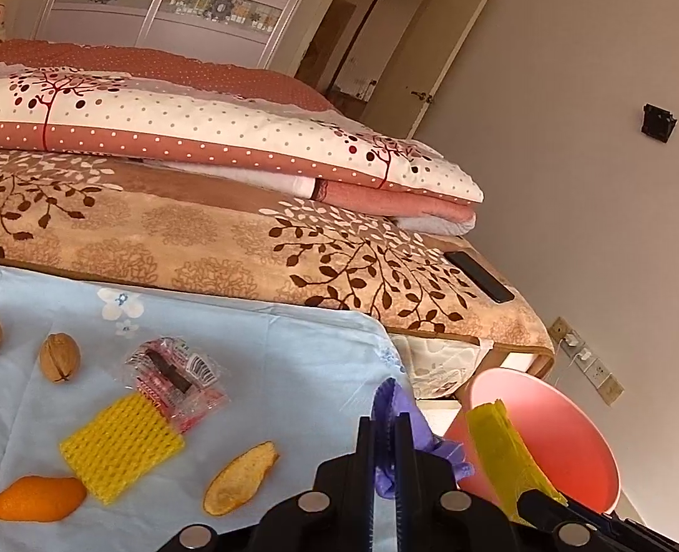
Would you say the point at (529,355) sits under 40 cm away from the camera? no
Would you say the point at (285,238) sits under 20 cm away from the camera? no
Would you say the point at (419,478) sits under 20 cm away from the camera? yes
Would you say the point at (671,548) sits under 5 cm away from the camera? no
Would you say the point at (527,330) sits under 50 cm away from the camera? no
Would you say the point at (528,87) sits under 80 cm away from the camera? no
